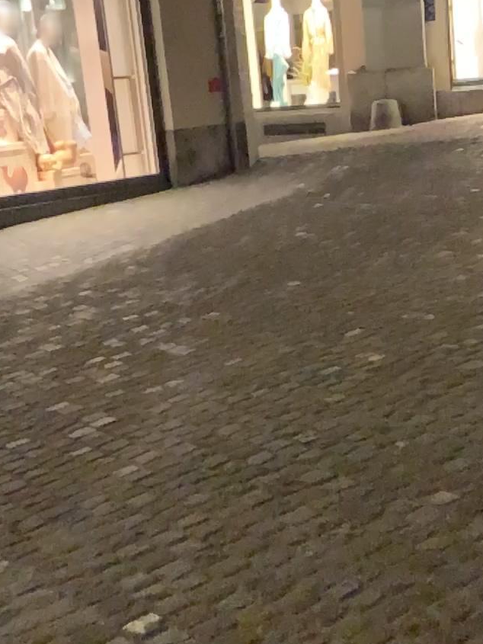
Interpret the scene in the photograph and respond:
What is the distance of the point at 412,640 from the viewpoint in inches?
107

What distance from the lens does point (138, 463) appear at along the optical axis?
13.9ft

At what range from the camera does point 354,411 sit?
4.30 m

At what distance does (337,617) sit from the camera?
9.48 feet

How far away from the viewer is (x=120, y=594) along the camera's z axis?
324 cm

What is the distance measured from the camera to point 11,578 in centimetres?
349

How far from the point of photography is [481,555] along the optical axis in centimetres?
304

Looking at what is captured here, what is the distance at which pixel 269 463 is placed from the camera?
3.99 metres
